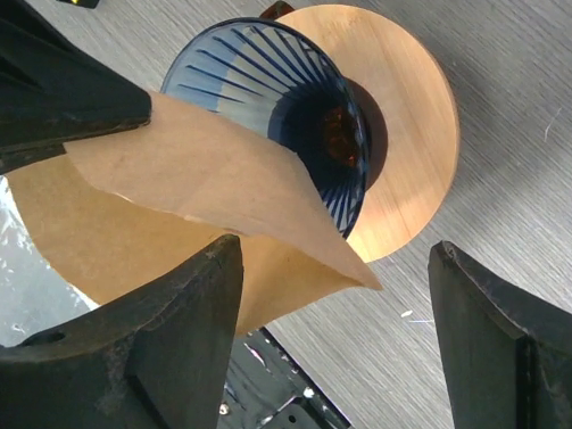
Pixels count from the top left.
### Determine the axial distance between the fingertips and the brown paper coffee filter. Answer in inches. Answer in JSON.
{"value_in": 0.5}

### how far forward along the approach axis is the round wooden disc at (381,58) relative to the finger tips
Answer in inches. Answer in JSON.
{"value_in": 3.8}

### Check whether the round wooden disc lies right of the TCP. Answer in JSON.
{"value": true}

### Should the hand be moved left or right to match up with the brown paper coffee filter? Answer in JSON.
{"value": "left"}

